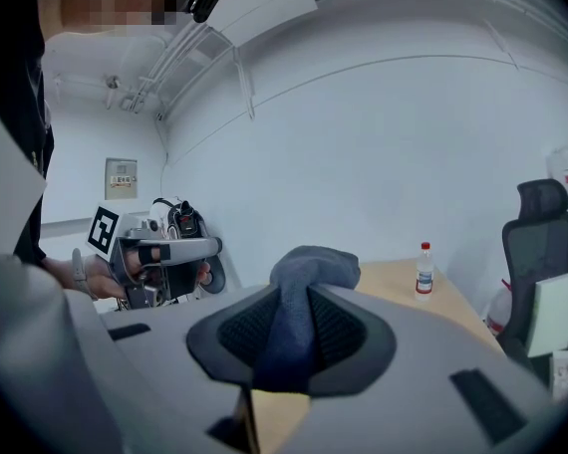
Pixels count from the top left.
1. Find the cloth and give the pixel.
(x=310, y=268)
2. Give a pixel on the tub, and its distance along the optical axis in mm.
tub not found
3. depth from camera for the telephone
can't see any telephone
